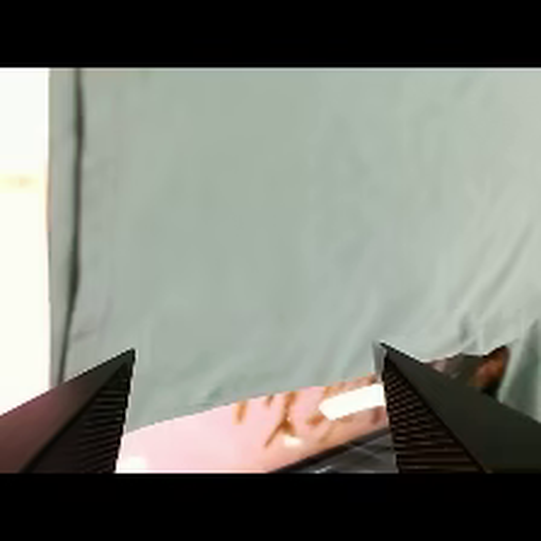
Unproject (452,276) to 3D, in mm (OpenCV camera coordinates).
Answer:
(143, -2, 413)

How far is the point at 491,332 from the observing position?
48.4 cm

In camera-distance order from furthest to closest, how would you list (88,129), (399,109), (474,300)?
(474,300) > (399,109) > (88,129)

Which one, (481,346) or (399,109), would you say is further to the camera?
(481,346)

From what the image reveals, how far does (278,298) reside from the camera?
1.000 feet

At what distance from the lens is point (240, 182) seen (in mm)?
264

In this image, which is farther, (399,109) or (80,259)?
(399,109)

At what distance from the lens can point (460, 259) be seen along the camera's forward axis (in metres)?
0.412

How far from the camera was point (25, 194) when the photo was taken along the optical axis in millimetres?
206

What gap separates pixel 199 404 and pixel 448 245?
0.689 feet

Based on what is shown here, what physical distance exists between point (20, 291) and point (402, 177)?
22.3 centimetres

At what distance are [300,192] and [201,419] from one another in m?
0.125

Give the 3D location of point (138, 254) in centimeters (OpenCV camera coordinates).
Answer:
(-4.7, -1.0, 24.2)

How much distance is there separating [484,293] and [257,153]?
0.267 m

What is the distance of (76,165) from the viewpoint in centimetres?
21.4

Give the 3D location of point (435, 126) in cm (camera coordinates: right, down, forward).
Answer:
(10.9, -9.1, 34.5)

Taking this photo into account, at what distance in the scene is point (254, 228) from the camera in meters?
0.279

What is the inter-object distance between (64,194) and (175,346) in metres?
0.090

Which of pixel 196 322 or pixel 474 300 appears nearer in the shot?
pixel 196 322

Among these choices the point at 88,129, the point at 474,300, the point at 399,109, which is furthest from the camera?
the point at 474,300

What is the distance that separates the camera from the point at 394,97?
314 millimetres

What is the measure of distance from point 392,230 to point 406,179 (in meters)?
0.031

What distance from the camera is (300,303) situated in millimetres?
318
